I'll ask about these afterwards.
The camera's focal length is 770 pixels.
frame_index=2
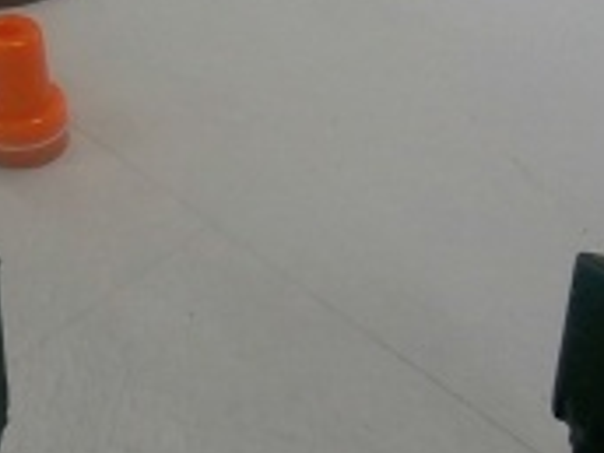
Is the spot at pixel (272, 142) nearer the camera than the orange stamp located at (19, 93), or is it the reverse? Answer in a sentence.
I'd say the orange stamp located at (19, 93).
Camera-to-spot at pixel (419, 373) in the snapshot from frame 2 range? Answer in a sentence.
The camera is 180 millimeters from the spot at pixel (419, 373) in the snapshot from frame 2.
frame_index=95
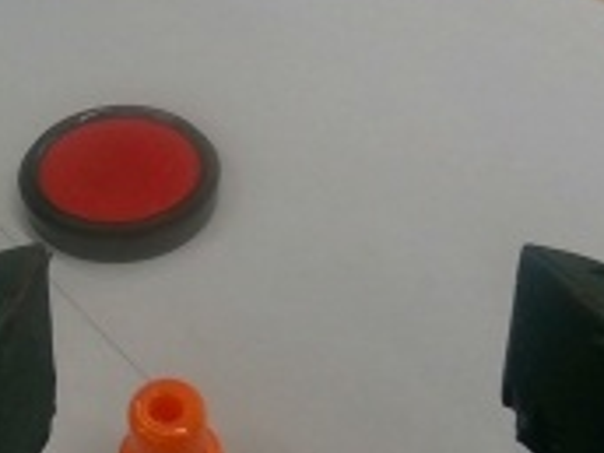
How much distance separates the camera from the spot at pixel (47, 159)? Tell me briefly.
262 millimeters from the camera.
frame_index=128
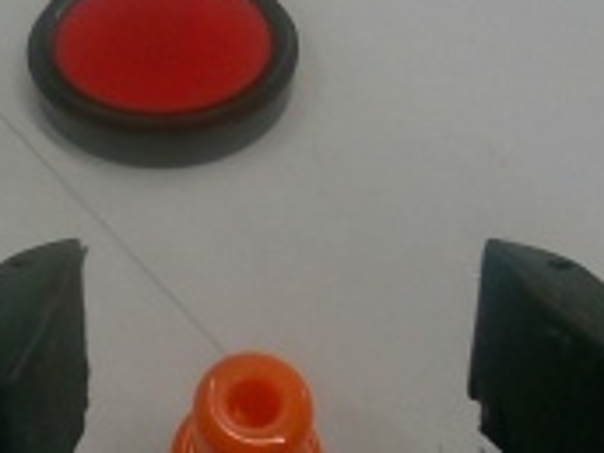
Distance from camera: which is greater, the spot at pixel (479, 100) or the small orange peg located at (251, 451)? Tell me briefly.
Probably the spot at pixel (479, 100).
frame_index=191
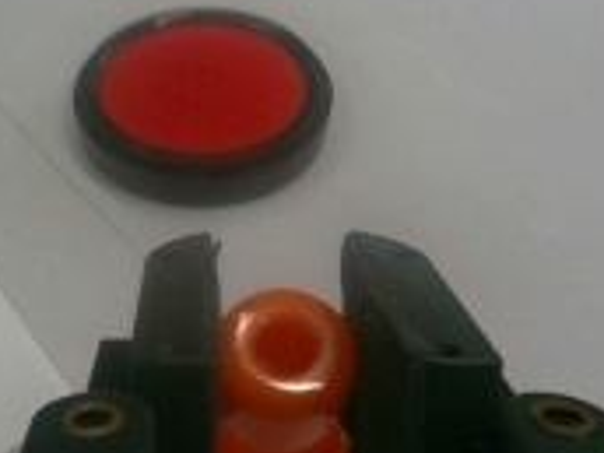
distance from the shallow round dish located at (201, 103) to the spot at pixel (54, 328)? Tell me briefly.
~72 millimeters
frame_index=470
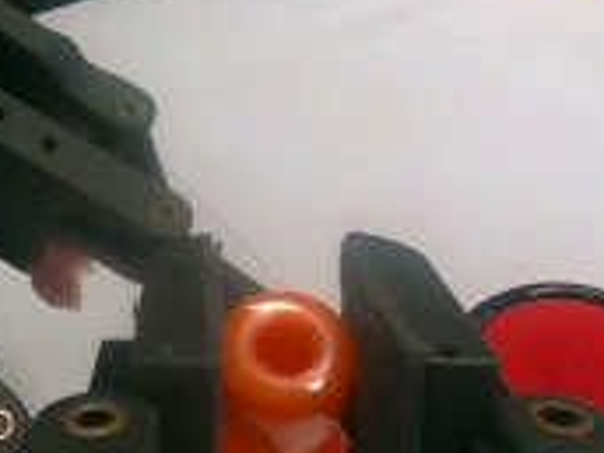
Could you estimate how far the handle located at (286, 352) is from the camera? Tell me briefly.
Looks like 91 millimeters.
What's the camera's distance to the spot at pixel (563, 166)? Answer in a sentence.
It's about 325 millimeters away.
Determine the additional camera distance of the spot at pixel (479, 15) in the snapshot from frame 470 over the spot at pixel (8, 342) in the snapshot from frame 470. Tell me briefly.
About 182 millimeters further away.
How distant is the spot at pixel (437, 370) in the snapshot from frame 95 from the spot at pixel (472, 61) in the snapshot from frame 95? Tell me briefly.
About 169 millimeters.
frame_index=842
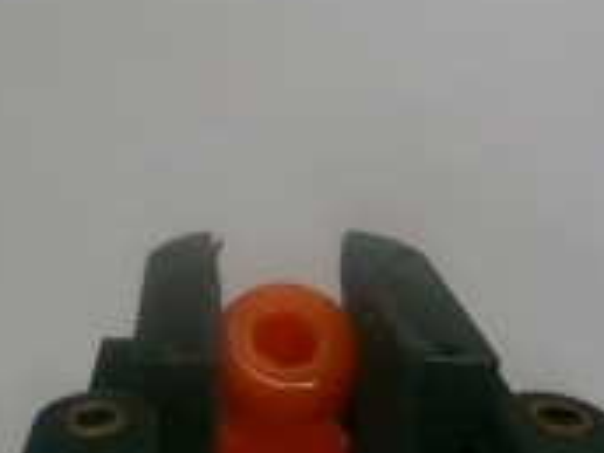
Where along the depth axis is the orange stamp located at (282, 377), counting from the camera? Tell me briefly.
Around 89 millimeters.
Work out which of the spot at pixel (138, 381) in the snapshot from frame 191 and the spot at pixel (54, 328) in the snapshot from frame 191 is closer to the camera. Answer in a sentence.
The spot at pixel (138, 381) in the snapshot from frame 191 is closer to the camera.
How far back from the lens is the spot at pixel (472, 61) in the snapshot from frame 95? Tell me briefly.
Around 347 millimeters.
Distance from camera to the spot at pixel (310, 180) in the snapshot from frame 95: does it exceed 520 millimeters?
No.
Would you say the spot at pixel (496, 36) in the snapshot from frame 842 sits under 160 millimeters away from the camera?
No.
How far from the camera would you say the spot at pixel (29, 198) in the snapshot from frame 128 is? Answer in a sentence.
The depth is 176 millimeters.
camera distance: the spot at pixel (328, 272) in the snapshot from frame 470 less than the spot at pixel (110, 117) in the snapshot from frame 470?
No.
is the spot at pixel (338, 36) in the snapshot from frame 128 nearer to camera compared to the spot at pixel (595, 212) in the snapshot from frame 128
No.
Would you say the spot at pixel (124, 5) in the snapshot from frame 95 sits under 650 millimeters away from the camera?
Yes.
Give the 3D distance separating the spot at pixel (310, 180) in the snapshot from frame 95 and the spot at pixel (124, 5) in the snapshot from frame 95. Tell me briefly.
147 millimeters
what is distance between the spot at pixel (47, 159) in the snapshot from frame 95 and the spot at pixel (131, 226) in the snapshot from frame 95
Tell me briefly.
roughly 47 millimeters
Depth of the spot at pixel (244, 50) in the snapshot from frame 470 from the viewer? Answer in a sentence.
That's 420 millimeters.
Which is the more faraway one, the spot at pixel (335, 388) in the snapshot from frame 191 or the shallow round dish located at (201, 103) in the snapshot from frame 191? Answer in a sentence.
I think the shallow round dish located at (201, 103) in the snapshot from frame 191.
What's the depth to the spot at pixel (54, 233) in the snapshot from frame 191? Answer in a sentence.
I'd say 184 millimeters.
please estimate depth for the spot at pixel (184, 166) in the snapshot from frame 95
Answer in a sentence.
Its depth is about 264 millimeters.
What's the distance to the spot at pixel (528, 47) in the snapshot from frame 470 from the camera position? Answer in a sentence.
I'd say 408 millimeters.
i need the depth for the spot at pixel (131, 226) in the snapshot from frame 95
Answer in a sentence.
That's 241 millimeters.
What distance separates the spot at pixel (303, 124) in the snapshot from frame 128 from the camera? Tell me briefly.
Estimated at 198 millimeters.
